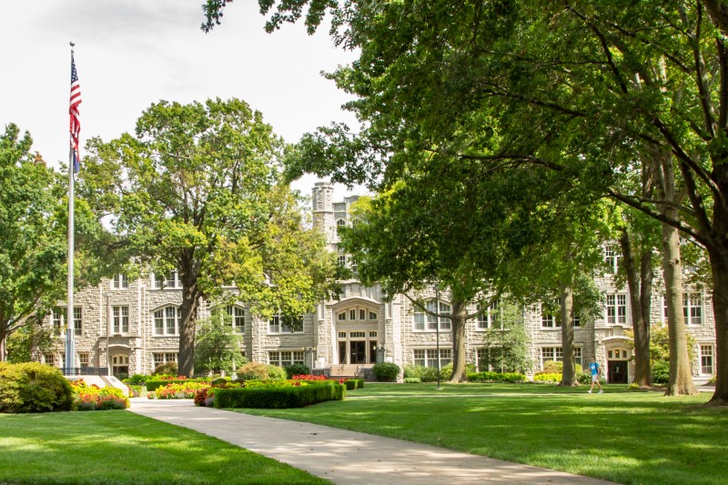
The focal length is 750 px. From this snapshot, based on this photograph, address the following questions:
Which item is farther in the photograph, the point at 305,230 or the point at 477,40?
the point at 305,230

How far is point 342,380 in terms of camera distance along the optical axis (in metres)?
35.8

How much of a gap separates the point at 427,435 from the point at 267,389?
32.7 ft

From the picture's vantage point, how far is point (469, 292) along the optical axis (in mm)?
24141

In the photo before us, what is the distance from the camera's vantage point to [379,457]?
10.9 metres

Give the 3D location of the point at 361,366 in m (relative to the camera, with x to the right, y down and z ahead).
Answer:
(-0.16, 8.64, 52.22)

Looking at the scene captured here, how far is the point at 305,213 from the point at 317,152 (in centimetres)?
1784

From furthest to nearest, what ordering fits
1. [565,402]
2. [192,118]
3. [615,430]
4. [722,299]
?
[192,118] → [565,402] → [722,299] → [615,430]

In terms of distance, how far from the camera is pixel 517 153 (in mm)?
17109

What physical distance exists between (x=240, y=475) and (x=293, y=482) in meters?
0.89

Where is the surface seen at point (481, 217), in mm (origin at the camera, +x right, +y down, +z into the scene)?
(2410, -521, 15297)

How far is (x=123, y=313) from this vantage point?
187ft

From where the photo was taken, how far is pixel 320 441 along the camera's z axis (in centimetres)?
1303

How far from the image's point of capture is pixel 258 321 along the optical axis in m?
55.7

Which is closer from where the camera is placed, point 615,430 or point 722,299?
point 615,430

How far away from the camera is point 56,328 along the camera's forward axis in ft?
179

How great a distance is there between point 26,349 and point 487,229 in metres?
46.4

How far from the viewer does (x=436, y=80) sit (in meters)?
14.8

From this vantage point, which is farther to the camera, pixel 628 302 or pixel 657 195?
pixel 628 302

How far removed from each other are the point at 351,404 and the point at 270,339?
32.8m

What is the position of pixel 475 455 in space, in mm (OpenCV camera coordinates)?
(1664, 3178, 11164)

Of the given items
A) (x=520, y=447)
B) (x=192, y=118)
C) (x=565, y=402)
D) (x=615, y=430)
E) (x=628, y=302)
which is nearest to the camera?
(x=520, y=447)

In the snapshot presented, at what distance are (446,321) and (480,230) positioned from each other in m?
38.0
